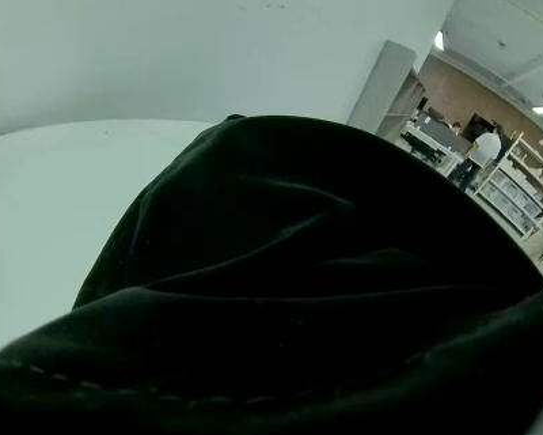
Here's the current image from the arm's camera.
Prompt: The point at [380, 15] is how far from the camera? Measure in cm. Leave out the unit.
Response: 42.8

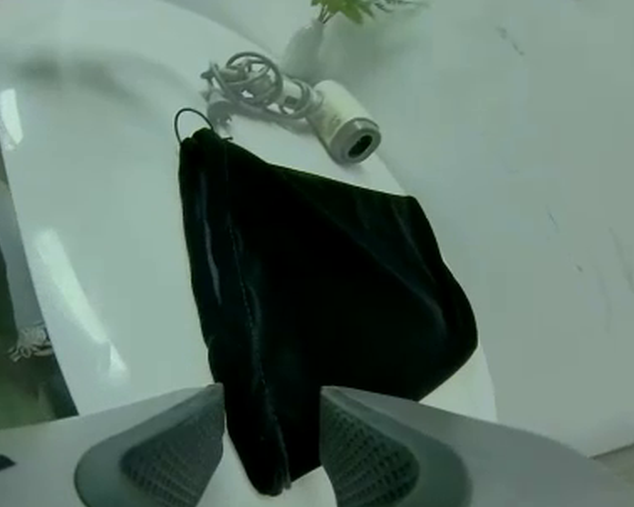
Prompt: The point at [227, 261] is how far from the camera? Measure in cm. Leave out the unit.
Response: 15.9

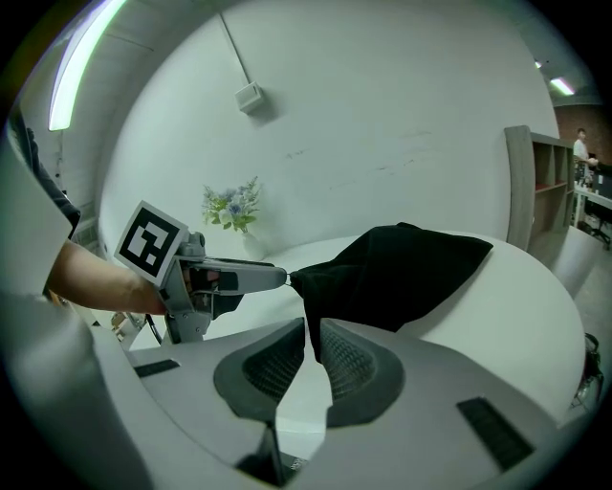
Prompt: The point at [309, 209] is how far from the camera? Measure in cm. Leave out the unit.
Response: 51.8

